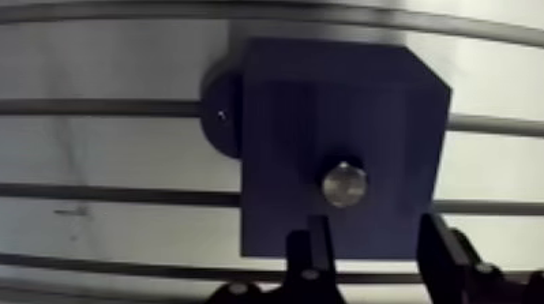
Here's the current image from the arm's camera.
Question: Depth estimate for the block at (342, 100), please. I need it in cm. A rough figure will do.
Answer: 18

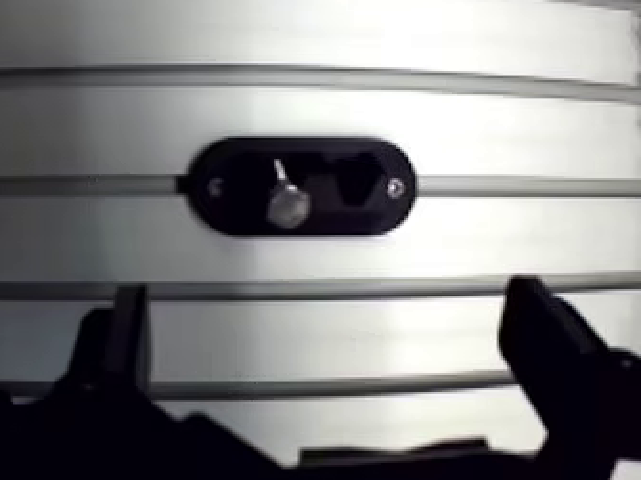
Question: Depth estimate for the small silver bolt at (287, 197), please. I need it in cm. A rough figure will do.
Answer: 29

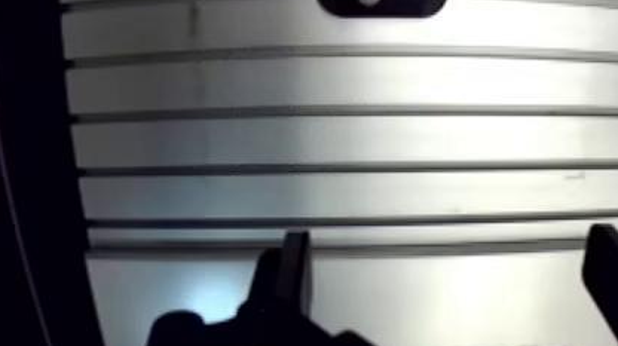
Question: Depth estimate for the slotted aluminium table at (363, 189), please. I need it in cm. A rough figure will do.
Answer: 50

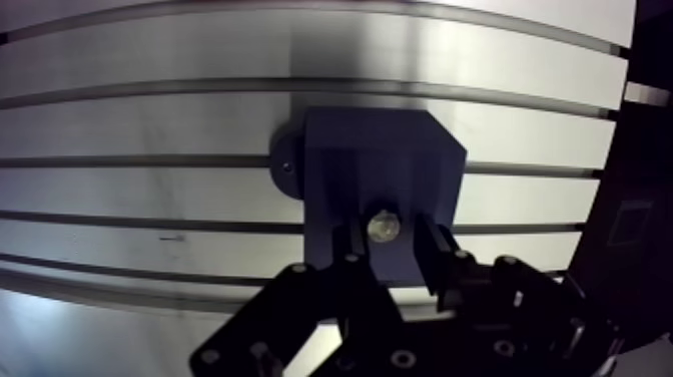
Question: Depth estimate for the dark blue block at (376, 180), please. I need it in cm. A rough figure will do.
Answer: 17

